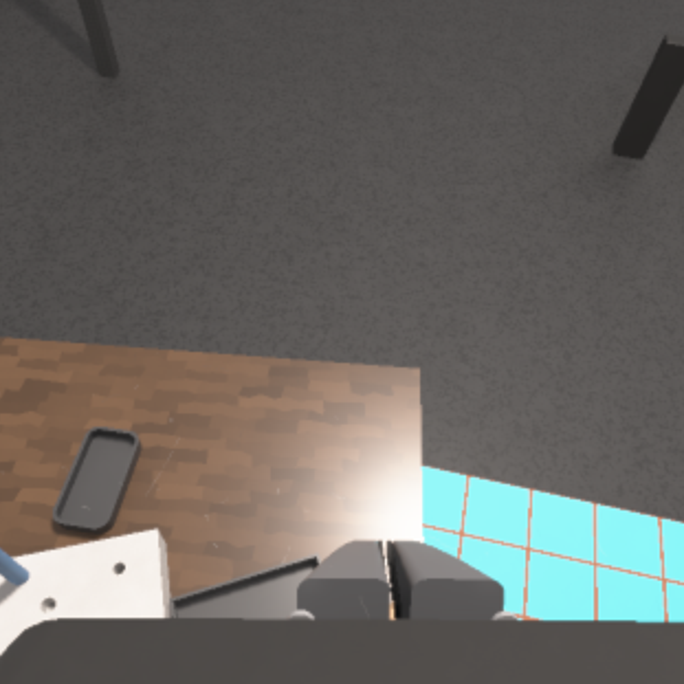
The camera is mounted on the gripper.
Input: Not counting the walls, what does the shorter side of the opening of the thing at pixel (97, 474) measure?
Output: 0.03 m
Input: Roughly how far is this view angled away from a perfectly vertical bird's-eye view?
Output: 37°
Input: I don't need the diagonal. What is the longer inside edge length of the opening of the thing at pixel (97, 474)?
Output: 0.06 m
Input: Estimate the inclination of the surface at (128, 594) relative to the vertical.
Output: 90°
